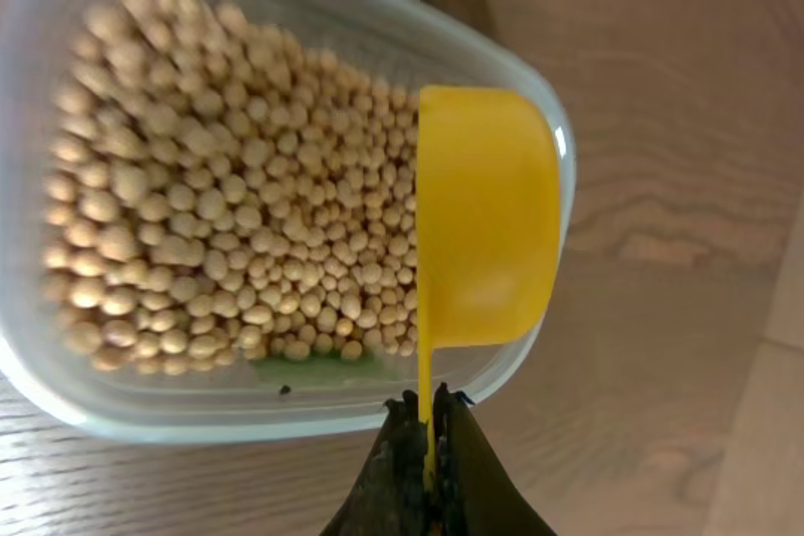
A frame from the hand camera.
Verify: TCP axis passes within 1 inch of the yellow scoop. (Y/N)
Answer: N
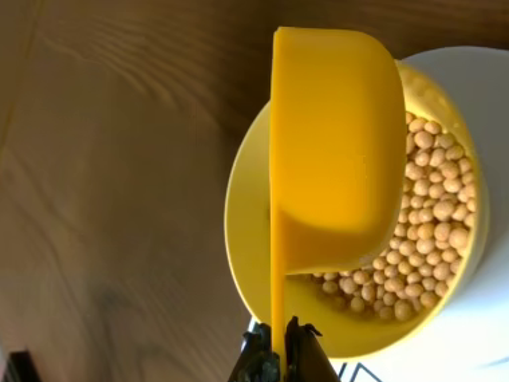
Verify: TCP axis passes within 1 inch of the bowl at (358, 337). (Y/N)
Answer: N
